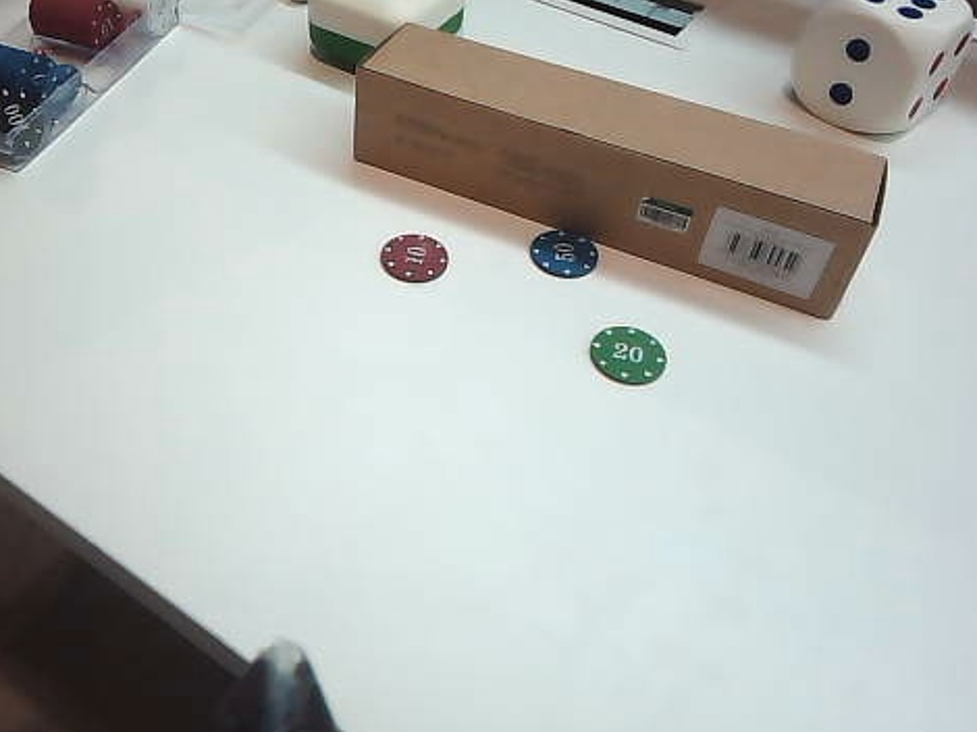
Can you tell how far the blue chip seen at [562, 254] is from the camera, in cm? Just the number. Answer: 54.3
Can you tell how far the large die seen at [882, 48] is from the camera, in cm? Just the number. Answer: 59.6
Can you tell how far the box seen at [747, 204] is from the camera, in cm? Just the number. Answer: 49.4
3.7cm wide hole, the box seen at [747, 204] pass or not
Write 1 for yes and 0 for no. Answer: 0
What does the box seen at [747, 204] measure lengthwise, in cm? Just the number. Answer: 29.0
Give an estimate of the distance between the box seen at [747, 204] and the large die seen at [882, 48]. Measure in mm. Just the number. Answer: 194
